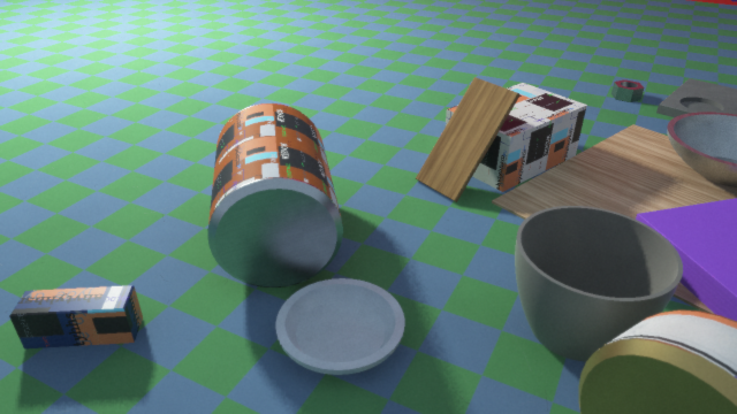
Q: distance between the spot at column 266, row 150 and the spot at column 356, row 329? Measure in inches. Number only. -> 4.4
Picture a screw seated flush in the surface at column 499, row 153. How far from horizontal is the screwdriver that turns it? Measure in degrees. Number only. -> 0
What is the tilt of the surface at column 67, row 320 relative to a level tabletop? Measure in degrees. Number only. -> 90
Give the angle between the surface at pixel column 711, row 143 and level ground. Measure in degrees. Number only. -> 39
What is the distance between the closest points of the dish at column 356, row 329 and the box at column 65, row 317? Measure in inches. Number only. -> 2.9
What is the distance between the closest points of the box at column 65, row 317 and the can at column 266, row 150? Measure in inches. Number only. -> 1.7
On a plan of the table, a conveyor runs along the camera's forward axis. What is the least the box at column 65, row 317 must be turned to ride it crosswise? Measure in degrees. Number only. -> 5
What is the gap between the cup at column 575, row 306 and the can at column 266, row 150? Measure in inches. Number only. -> 3.7
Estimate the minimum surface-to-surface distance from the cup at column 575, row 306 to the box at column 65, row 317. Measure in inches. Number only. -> 7.8
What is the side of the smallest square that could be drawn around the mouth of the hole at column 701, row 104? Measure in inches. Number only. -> 1.5
